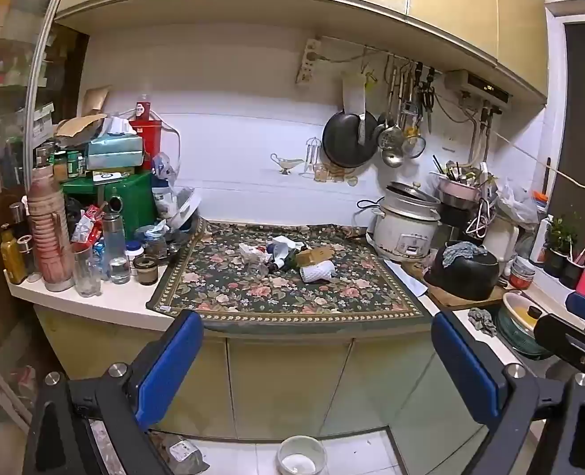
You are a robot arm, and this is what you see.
camera depth of the floral cloth at <236, 295> = 69.7 cm.
the rice cooker at <405, 224> minus the black pot at <465, 271> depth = 19.4 cm.
the dark bottle at <288, 262> z distance from camera = 86.8 cm.
the white foam sleeve at <317, 271> camera depth = 77.8 cm.
less depth (the surface at <282, 113> vs the surface at <240, 403>) = The surface at <240, 403>.
depth to the white bowl at <301, 457> = 83.5 cm.
the surface at <197, 200>-the surface at <478, 440> closer to camera = The surface at <478, 440>.
